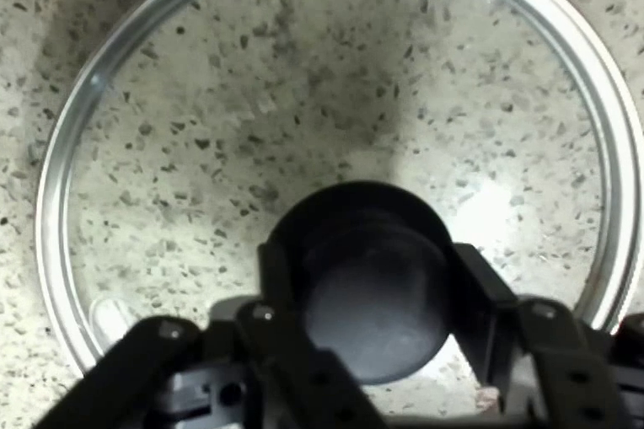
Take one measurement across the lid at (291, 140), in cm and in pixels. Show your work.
True size ≈ 18.7 cm
Edges: (45, 160), (634, 113)
Apparent size = sqrt((634 - 45)^2 + (160 - 113)^2) = 591 px
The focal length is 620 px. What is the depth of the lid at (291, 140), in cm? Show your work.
Distance = focal length * true size / apparent size = 620 * 18.7 / 591 = 19.6 cm
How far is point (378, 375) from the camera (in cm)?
15.7
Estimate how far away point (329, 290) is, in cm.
15.1
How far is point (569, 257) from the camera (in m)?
0.21
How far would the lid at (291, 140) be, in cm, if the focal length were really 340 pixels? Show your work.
Distance = focal length * true size / apparent size = 340 * 18.7 / 591 = 10.8 cm
